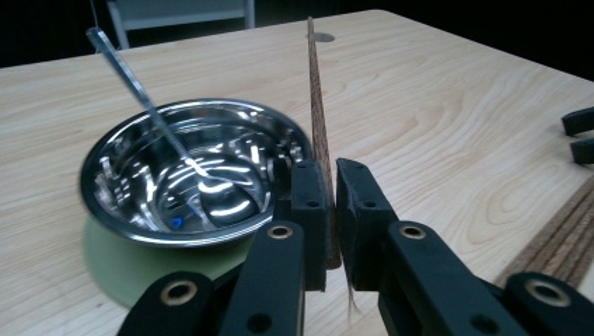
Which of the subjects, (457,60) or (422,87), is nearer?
(422,87)

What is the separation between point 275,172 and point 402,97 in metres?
0.23

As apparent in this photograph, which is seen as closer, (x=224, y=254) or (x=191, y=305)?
(x=191, y=305)

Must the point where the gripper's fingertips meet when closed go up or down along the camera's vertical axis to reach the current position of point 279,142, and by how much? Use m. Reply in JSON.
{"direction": "up", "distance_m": 0.026}

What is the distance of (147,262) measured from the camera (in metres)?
0.18

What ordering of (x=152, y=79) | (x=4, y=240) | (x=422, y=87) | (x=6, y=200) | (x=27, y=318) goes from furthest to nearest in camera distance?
1. (x=422, y=87)
2. (x=152, y=79)
3. (x=6, y=200)
4. (x=4, y=240)
5. (x=27, y=318)

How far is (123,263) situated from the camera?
0.597ft

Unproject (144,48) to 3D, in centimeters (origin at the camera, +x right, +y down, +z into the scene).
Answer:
(-21.7, -17.1, 43.0)

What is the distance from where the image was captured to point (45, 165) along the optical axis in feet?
0.80

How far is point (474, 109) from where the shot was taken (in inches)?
14.27

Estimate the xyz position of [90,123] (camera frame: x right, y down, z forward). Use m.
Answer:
(-0.199, -0.043, 0.290)

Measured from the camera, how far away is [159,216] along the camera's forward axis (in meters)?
0.20

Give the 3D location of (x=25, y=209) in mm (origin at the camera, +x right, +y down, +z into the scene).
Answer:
(-190, 29, 211)

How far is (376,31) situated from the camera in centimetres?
55.6

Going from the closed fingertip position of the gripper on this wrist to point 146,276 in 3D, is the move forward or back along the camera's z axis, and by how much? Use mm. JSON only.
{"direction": "forward", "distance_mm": 64}

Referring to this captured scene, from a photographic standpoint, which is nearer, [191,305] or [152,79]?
[191,305]

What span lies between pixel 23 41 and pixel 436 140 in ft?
5.64

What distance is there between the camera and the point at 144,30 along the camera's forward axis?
1.68 meters

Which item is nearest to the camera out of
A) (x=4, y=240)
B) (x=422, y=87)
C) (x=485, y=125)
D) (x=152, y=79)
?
(x=4, y=240)

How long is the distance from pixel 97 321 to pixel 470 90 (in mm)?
452

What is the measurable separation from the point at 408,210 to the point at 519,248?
8.0 centimetres

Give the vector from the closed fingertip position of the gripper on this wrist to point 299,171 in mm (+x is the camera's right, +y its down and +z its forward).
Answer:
(-9, -6, -15)

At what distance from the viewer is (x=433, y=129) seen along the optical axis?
32.4cm

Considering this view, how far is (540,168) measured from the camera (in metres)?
0.29

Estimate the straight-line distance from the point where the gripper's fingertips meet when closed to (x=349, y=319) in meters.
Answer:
0.10

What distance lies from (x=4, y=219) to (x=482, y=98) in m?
0.48

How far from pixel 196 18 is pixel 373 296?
6.143 feet
